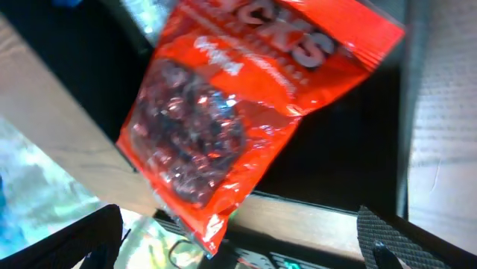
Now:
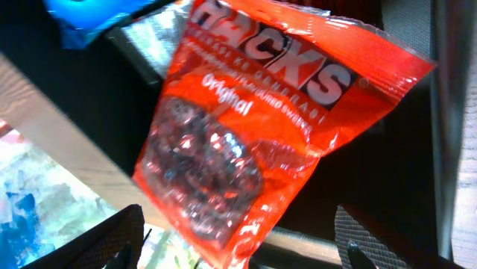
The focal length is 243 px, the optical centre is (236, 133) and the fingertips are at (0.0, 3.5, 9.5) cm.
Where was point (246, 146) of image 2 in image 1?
[233, 106]
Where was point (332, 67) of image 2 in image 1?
[316, 35]
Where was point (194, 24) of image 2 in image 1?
out of view
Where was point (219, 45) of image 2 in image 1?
[213, 9]
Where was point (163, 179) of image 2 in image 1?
[149, 142]
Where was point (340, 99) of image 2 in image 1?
[321, 64]
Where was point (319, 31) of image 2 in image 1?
[312, 1]
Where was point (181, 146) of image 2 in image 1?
[169, 109]
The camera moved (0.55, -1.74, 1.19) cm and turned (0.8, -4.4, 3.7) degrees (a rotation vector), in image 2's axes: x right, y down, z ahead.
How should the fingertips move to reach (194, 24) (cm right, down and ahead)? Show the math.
Same point in image 1: out of view, so can't triangulate
Depth by eye ≈ 12.3 cm
Right of the camera = (x - centre x) × depth / focal length = (194 - 236) × 12.3 / 243 = -2.1 cm
Down from the camera = (y - centre y) × depth / focal length = (24 - 133) × 12.3 / 243 = -5.5 cm
From the fingertips = (right, down, depth) - fingertips = (-2.1, -5.5, 12.3) - (0.0, 3.5, 9.5) = (-2.1, -9.0, 2.8) cm
Would closing now pinch that exact spot? no
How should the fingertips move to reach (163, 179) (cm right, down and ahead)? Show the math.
Same point in image 1: (149, 142)
Lens distortion: small
Without the rotation = (149, 142) rotated by (-0.8, 4.4, -3.7) degrees = (170, 150)
Parallax in y = 150 - 179 = -29 px
Pixels from centre = 150 - 133 = 17 px
Depth = (focal length × move down - pixels from centre × move ahead) / parallax = (243 × (-1.74) - 17 × 1.19) / (-29) = (-422.82 - 20.23) / (-29) = -443.05 / (-29) = 15.3 cm
Right of the camera = (x - centre x) × depth / focal length = (163 - 236) × 15.3 / 243 = -4.6 cm
Down from the camera = (y - centre y) × depth / focal length = (179 - 133) × 15.3 / 243 = 2.9 cm
From the fingertips = (right, down, depth) - fingertips = (-4.6, 2.9, 15.3) - (0.0, 3.5, 9.5) = (-4.6, -0.6, 5.8) cm
Would closing now pinch that exact spot? no
